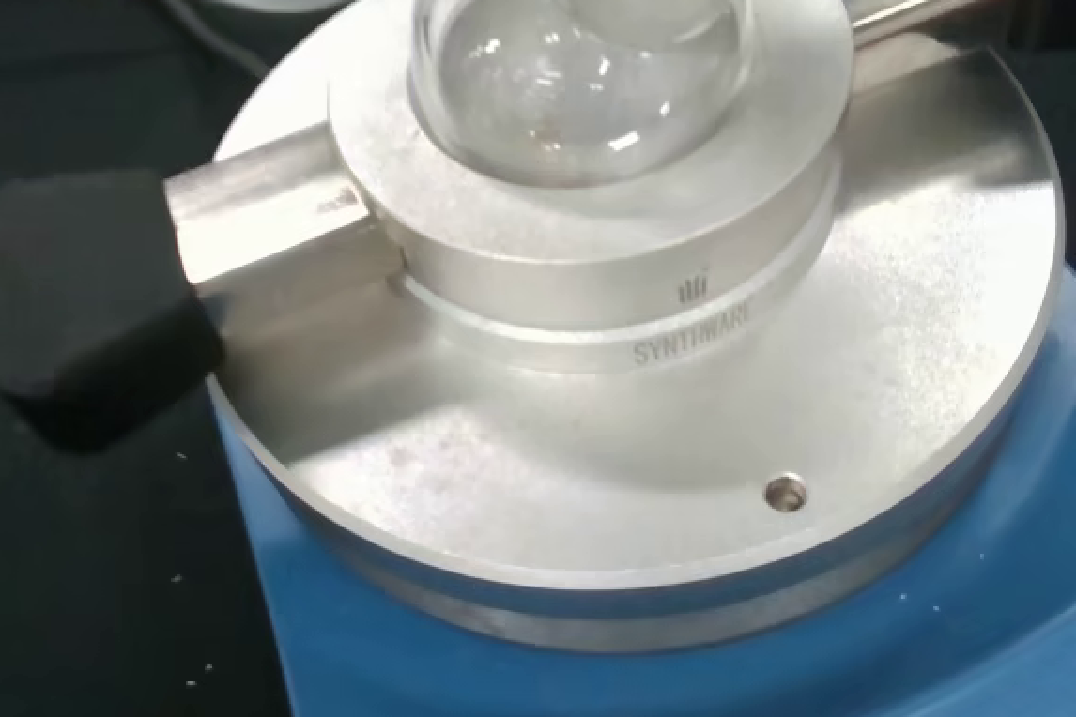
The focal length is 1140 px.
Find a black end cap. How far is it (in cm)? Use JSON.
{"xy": [89, 306], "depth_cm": 16.2}
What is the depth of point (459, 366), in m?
0.177
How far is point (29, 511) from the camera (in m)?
0.284
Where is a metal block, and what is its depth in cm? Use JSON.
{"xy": [598, 203], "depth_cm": 15.7}
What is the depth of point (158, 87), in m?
0.368
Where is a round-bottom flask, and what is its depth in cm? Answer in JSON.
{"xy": [579, 53], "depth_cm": 16.0}
